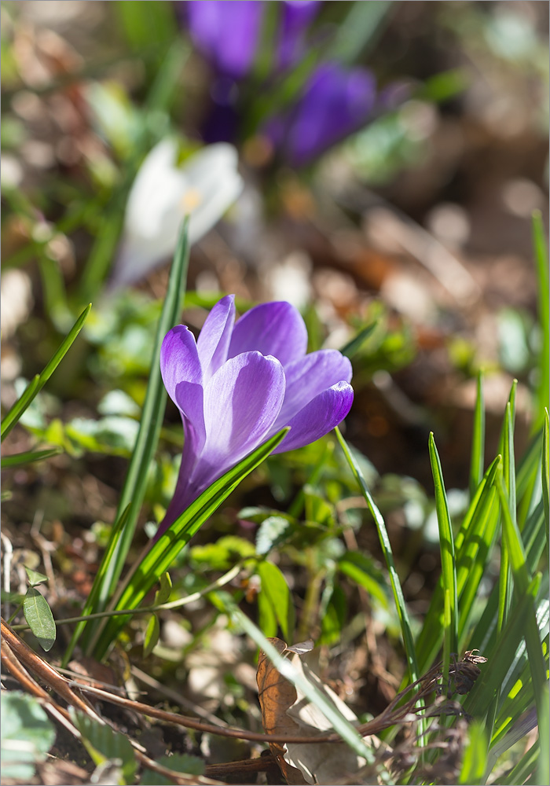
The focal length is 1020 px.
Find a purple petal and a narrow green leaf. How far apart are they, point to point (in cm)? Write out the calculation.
Purple petal: pixel (240, 409), depth: about 19.0 cm
Narrow green leaf: pixel (144, 436), depth: about 21.9 cm
Offset in the image plane: about 2.3 cm
Depth offset = 21.9 - 19.0 = 2.9 cm
Total distance = sqrt(offset in the image plane^2 + depth offset^2) = sqrt(2.3^2 + 2.9^2) = 3.7 cm
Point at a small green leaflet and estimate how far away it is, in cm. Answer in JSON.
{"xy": [39, 618], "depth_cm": 18.8}
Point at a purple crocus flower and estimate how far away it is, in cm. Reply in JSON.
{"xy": [247, 391], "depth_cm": 18.7}
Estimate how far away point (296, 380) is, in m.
0.204
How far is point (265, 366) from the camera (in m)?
0.185
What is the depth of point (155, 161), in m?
0.324
